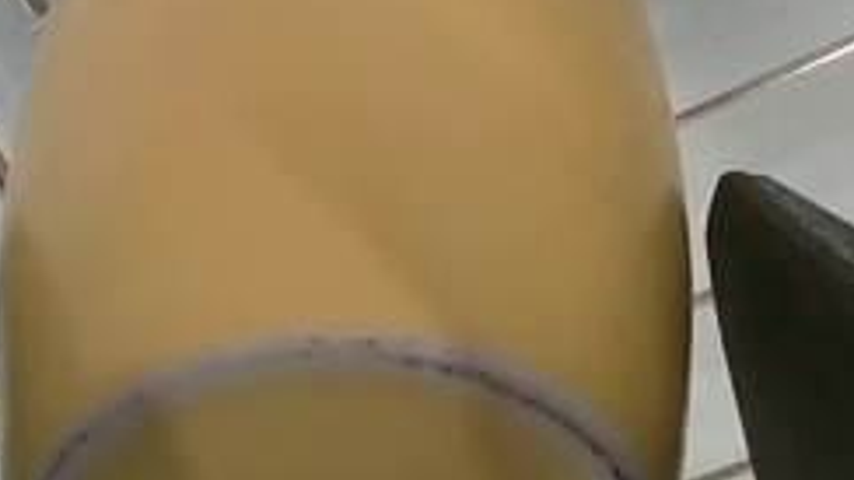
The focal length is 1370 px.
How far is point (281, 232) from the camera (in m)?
0.111
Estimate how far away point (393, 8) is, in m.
0.128
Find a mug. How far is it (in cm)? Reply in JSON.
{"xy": [330, 250], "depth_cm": 10.9}
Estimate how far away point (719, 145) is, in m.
0.228
